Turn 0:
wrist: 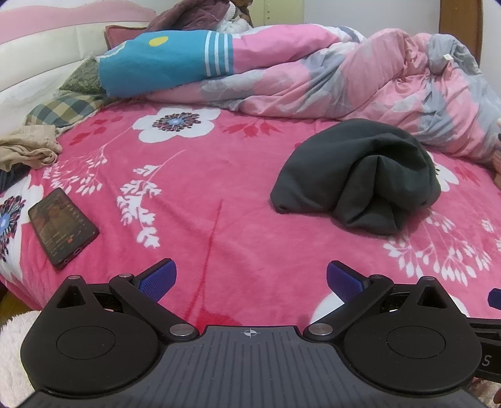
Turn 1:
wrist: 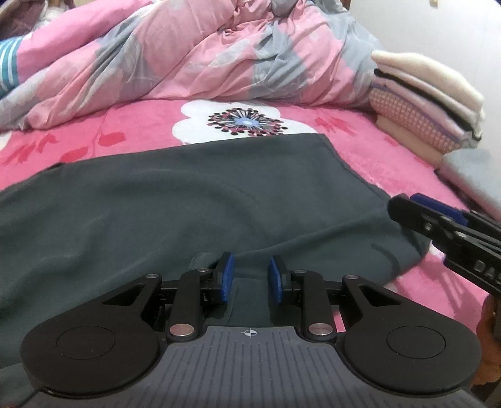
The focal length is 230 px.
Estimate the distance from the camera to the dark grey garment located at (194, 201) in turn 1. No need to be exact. approx. 8 inches
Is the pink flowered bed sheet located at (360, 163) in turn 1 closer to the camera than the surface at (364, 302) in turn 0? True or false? false
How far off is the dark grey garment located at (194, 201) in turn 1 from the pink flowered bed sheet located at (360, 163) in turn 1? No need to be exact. approx. 10 inches
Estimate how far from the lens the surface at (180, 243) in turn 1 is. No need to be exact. approx. 6 inches
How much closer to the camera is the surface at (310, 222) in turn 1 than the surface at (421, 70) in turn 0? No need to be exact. 13 inches
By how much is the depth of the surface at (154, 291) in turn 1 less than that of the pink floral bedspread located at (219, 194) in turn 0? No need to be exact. 9 inches
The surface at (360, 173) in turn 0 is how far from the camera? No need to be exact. approx. 9 inches
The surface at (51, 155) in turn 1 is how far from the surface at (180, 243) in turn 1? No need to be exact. approx. 11 inches
